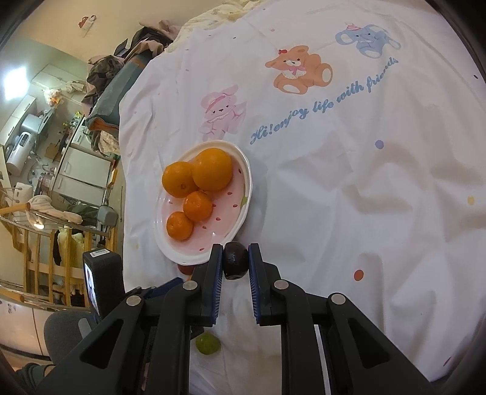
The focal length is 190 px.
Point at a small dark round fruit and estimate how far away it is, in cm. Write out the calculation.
Position in the image: (235, 254)
Opposite edges: (235, 241), (235, 279)
Apparent size = 279 - 241 = 38 px
Real size ~ 2.4 cm
Depth = focal length * real size / apparent size = 190 * 2.4 / 38 = 12.0 cm
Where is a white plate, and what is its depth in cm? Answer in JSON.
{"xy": [178, 251], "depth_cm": 27.0}
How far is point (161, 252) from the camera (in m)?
0.305
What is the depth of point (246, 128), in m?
0.275
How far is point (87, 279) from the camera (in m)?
0.129
